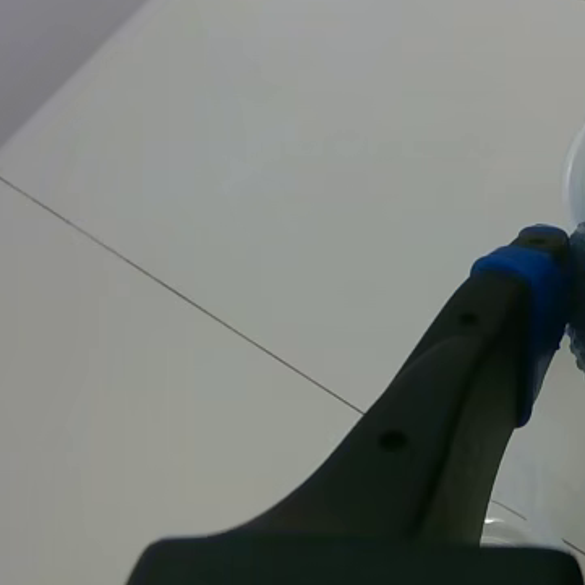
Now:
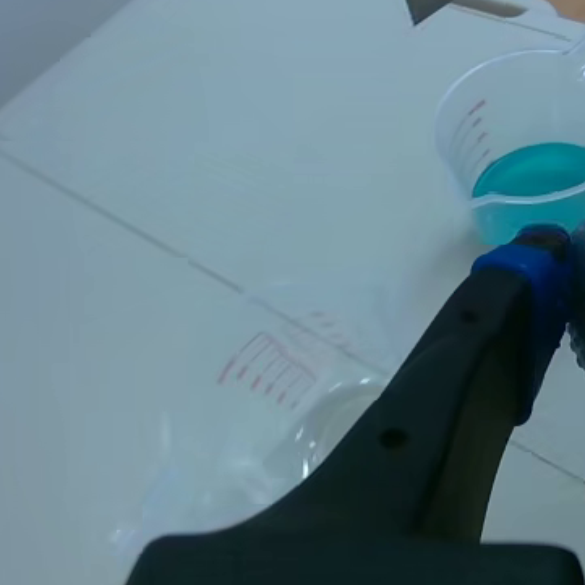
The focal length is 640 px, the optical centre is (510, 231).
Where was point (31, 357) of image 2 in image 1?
[61, 456]
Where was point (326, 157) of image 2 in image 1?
[400, 193]
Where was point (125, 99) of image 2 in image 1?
[157, 116]
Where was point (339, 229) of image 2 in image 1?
[423, 293]
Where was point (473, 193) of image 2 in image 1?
out of view
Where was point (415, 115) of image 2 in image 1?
[509, 135]
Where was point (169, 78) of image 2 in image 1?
[206, 88]
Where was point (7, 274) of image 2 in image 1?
[31, 344]
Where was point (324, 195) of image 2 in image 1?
[402, 245]
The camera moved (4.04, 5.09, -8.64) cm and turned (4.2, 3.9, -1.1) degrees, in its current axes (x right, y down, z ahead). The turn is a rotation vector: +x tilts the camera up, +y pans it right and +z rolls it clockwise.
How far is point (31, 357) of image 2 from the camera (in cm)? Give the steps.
Same point in image 1: (61, 456)
Lens distortion: too large to triangulate
Depth ~ 35.9 cm
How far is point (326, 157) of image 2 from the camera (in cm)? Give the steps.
Same point in image 1: (400, 193)
Lens distortion: small
Without the rotation = (400, 193) rotated by (-4.2, -3.9, 1.1) degrees = (355, 237)
Disparity in y = 237 - 157 = 80 px
Pixels from centre = 237 - 231 = 6 px
Depth = (focal length * move down - pixels from centre * move ahead) / disparity = (640 * 5.09 - 6 * (-8.64)) / 80 = (3257.6 - (-51.84)) / 80 = 3309.44 / 80 = 41.4 cm
